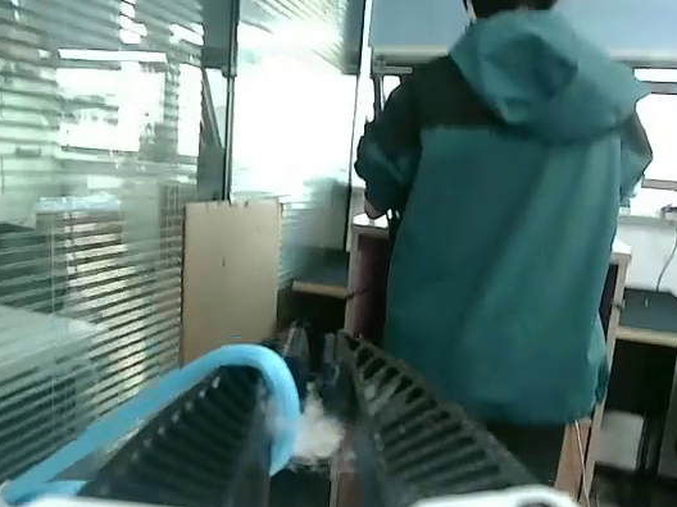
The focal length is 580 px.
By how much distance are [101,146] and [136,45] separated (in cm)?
21.5

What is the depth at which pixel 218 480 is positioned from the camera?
0.284 feet

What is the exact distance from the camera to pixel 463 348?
0.887 m

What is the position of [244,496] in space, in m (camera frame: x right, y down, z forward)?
(-0.014, 0.037, 0.089)

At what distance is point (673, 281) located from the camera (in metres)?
2.141

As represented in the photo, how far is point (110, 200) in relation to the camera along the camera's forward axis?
110.8 centimetres

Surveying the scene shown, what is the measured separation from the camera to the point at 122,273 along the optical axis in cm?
114.8

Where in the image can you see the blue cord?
(245, 354)

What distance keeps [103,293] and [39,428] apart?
0.835 ft

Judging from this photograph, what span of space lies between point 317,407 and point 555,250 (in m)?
0.793

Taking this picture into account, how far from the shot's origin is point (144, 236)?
3.922 ft

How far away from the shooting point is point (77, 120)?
1.024 metres

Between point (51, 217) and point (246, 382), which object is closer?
point (246, 382)

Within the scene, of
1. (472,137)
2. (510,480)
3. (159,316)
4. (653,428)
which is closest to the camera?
(510,480)

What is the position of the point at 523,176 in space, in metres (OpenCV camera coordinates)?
(0.271, -0.113, 0.838)

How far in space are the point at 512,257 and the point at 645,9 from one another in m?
1.562

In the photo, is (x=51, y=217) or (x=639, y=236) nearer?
(x=51, y=217)

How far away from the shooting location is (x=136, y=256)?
1.179 metres
